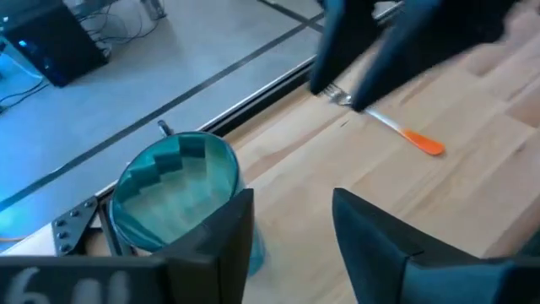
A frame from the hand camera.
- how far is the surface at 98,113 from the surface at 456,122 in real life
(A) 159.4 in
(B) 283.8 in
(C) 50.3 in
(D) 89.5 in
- (D) 89.5 in
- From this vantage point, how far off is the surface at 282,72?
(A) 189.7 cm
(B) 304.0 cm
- (A) 189.7 cm
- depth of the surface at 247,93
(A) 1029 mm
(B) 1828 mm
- (B) 1828 mm
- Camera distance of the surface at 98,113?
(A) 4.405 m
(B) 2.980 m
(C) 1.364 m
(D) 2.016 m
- (D) 2.016 m
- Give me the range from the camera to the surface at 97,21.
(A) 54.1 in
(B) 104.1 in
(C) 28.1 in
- (B) 104.1 in
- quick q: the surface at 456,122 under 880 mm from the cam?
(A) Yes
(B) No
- (A) Yes
